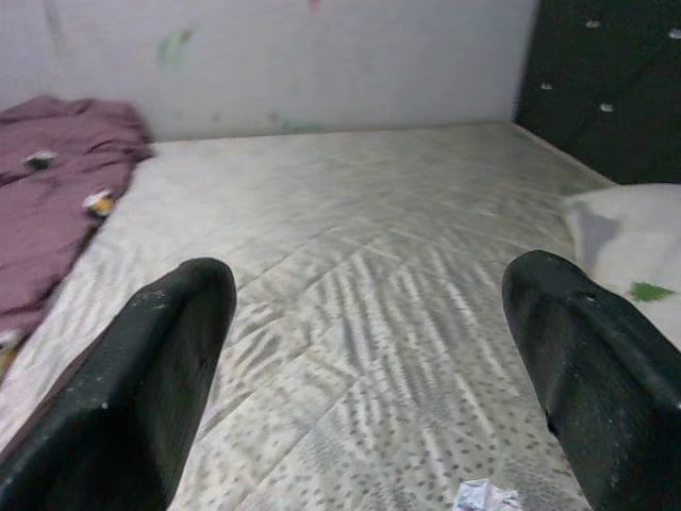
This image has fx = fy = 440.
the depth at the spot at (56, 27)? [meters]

1.177

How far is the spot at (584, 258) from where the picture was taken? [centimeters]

74.5

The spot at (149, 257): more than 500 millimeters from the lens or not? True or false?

true

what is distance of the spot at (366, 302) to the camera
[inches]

28.7

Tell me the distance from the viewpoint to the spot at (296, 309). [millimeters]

718

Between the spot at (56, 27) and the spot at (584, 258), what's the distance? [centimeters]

142.7

